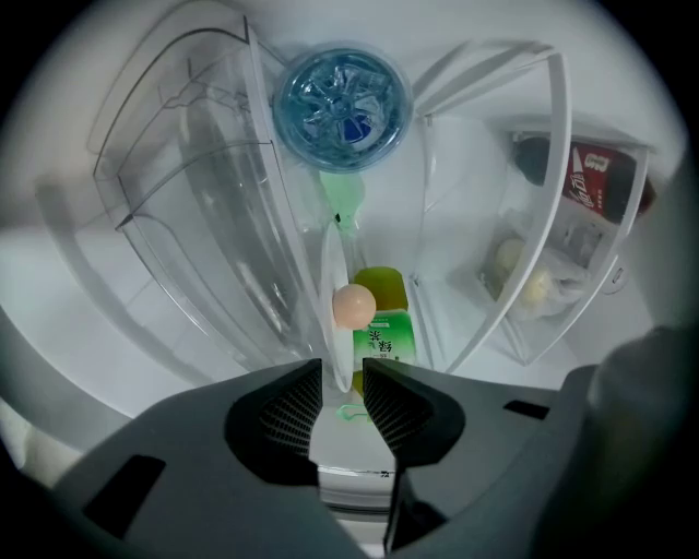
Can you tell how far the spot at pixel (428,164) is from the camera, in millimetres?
Approximately 271 mm.

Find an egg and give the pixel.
(352,306)

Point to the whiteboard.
I don't see a whiteboard.

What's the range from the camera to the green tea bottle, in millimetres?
Approximately 235 mm.

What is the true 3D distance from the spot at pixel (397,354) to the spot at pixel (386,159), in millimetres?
Approximately 342 mm.

